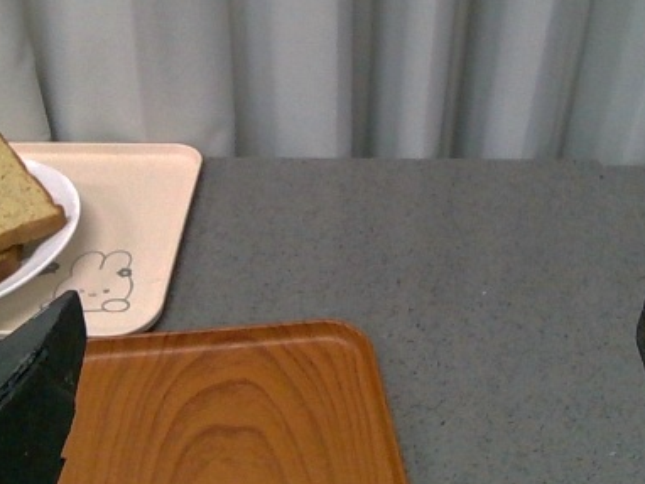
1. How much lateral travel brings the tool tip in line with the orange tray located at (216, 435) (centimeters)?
5.5 centimeters left
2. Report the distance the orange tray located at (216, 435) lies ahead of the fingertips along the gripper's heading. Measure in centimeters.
About 19.2 centimeters
